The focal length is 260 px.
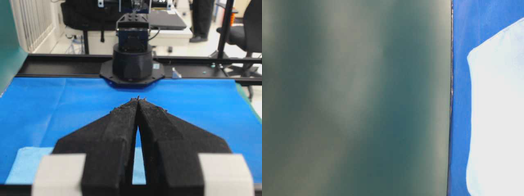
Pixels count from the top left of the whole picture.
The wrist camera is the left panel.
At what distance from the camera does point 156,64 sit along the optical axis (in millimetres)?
875

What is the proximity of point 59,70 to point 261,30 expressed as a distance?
1.535 m

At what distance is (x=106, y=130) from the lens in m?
0.093

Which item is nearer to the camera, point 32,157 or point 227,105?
point 32,157

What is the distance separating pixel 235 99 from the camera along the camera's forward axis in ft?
2.371

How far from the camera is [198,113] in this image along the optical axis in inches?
26.13

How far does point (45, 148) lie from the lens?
1.792 feet

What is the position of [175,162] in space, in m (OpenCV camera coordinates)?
(0.014, 0.018, 0.073)

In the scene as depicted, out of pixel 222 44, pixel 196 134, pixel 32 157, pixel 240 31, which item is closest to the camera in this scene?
pixel 196 134

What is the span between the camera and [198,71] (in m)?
0.883

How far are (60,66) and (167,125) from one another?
850mm

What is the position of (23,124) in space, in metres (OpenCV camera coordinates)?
(-0.244, 0.067, 0.619)

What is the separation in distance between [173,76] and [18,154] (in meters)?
0.507

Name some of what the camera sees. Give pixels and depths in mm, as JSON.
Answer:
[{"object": "towel", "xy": [26, 165], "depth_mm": 505}]

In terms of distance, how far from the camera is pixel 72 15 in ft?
5.051

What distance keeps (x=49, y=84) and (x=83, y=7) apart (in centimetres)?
85.4

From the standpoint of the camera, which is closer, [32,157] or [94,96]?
[32,157]

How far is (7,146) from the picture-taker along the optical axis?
1.814ft
